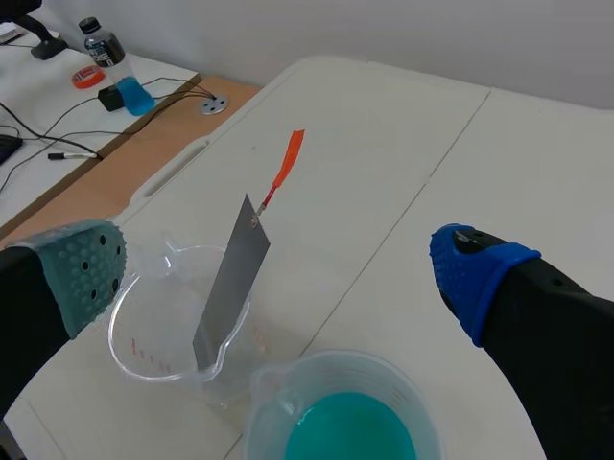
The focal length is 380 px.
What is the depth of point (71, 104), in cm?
101.6
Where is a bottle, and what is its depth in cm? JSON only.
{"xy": [101, 43], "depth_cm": 78.9}
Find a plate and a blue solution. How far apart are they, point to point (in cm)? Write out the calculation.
Plate: at (231, 280), depth ~ 23.2 cm
Blue solution: at (347, 429), depth ~ 23.4 cm
Offset in the image plane ~ 11.9 cm
Depth offset = 23.4 - 23.2 = 0.2 cm
Straight-line distance = sqrt(offset in the image plane**2 + depth offset**2) = sqrt(11.9**2 + 0.2**2) = 11.9 cm
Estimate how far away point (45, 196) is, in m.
0.811
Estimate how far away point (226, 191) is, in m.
0.413
